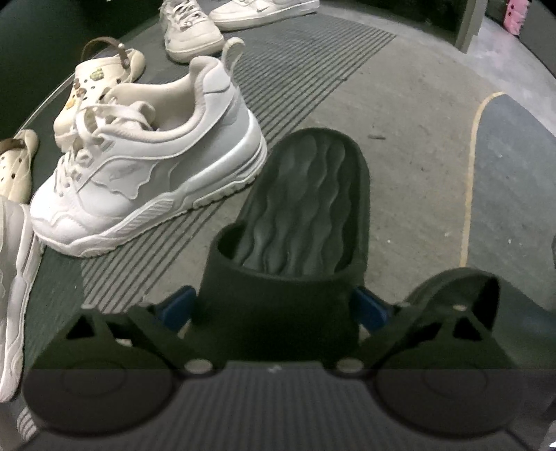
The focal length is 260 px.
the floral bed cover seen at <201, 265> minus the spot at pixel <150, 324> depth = Not in frame.
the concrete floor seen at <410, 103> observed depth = 262 mm.
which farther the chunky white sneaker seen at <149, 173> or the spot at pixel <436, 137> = The spot at pixel <436, 137>.
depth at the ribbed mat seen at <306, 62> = 308 mm.
